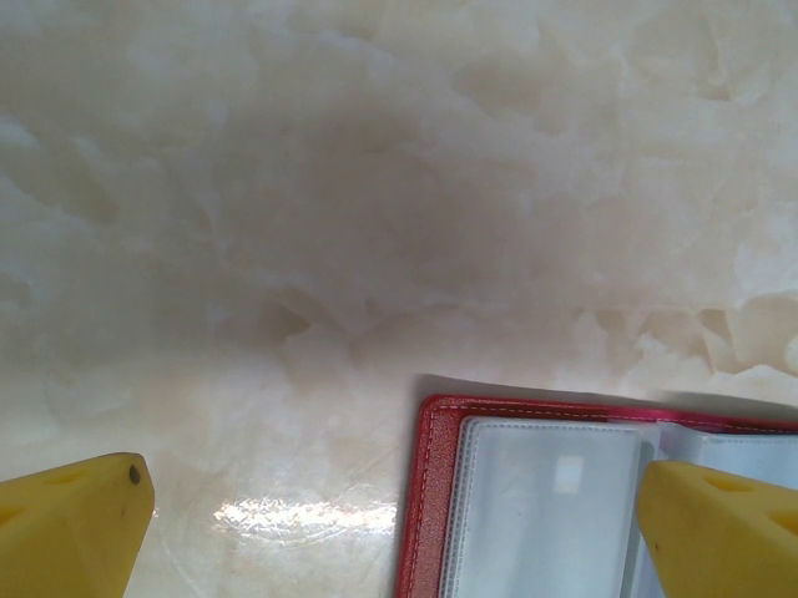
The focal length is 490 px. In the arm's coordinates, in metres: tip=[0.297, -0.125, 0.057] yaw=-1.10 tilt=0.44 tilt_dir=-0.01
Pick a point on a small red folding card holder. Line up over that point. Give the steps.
Small red folding card holder: at (442, 414)
Going straight down, the gripper lands at: (360, 414)
Offset right in the picture ~ 0.023 m
Offset up in the picture ~ -0.001 m
Picture right, in the arm's axes = (cos(yaw), sin(yaw)) = (cos(-1.10), sin(-1.10)) = (0.454, -0.891)
Picture up, in the arm's axes = (-sin(yaw), cos(yaw)) = (0.891, 0.454)
Move = offset right * picture right + offset up * picture up = 0.023 * (0.454, -0.891) + (-0.001) * (0.891, 0.454) = (0.010, -0.021) m
New position = tip + move = (0.297, -0.125) + (0.010, -0.021) = (0.307, -0.146) m
Length of the move = sqrt(0.010**2 + (-0.021)**2) = 0.023 m
Lined up before the move (within 0.02 m)? 0.023 >= 0.02, so no
